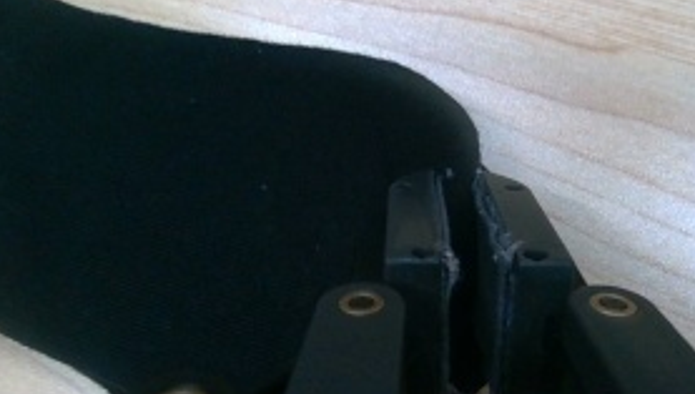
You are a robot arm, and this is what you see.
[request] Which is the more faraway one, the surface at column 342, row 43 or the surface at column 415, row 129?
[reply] The surface at column 342, row 43.
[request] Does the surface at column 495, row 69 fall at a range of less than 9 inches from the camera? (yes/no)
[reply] Yes.
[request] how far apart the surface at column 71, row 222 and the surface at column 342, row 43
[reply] 3.0 inches.
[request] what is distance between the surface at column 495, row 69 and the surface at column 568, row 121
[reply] 0.8 inches.
